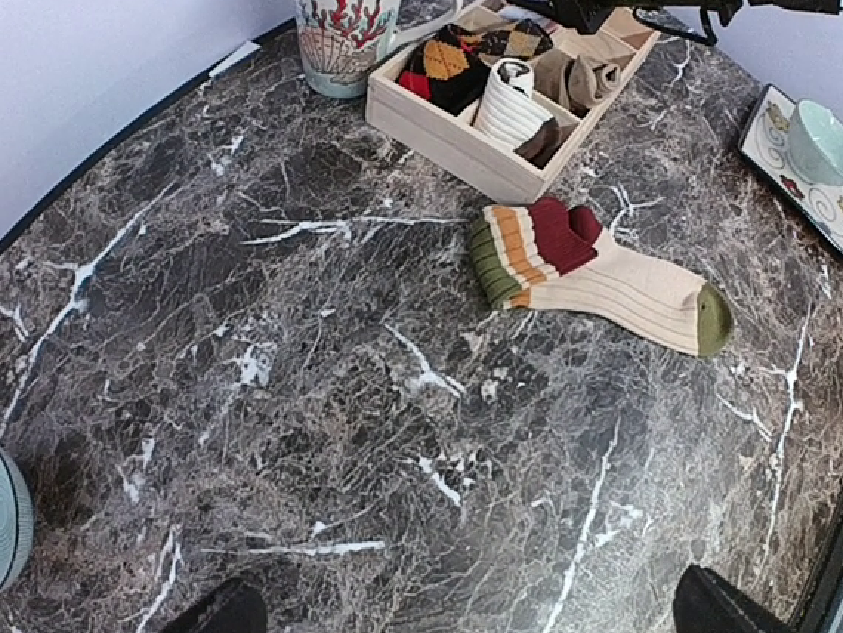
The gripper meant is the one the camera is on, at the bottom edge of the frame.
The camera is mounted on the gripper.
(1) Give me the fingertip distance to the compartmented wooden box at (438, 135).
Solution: 34.8 centimetres.
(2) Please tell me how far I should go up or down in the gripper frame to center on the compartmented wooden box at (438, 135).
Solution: 8.1 centimetres up.
